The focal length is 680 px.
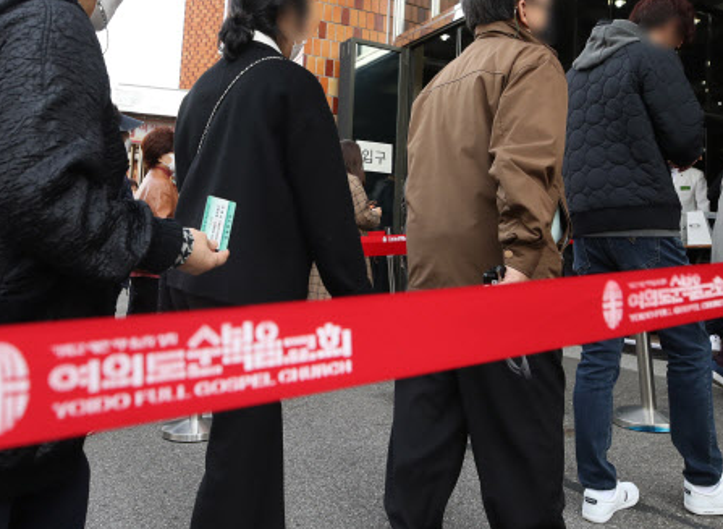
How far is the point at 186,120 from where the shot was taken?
1952mm

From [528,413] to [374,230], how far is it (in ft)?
13.2

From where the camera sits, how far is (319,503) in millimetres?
2817

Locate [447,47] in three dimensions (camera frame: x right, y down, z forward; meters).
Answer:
(1.02, -2.61, 8.08)

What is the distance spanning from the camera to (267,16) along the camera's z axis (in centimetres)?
188

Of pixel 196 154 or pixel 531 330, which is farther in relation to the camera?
pixel 196 154

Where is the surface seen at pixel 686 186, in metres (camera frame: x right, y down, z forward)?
(3.15, -0.77, 6.81)

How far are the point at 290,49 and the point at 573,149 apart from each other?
1.32m

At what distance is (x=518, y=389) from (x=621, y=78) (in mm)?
1295

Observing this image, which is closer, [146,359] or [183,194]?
[146,359]

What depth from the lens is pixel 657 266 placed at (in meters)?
2.52

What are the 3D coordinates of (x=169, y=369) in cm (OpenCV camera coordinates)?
(-21, 12, 75)

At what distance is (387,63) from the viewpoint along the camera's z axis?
822 cm

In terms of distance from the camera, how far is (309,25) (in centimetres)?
201

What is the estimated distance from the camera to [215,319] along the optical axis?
783 millimetres

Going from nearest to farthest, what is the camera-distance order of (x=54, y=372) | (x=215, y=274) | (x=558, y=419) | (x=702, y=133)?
(x=54, y=372)
(x=215, y=274)
(x=558, y=419)
(x=702, y=133)

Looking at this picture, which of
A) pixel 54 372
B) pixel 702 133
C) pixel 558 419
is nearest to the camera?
pixel 54 372

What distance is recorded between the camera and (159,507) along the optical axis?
2.78m

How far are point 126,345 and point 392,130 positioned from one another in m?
7.88

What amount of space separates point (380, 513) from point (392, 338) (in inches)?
79.8

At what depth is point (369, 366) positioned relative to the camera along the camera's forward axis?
0.89 metres

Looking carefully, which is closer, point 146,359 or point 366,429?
point 146,359

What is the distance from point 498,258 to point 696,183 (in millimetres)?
5618
